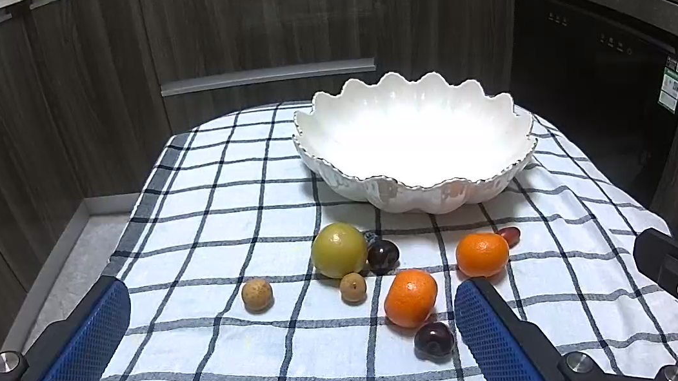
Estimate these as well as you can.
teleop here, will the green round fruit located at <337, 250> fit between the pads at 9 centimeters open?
Yes.
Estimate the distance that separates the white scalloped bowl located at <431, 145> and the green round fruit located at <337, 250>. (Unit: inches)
9.7 inches.
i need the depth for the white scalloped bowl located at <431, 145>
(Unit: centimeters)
49.0 centimeters.
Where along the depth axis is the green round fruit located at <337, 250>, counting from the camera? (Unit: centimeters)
31.1 centimeters.
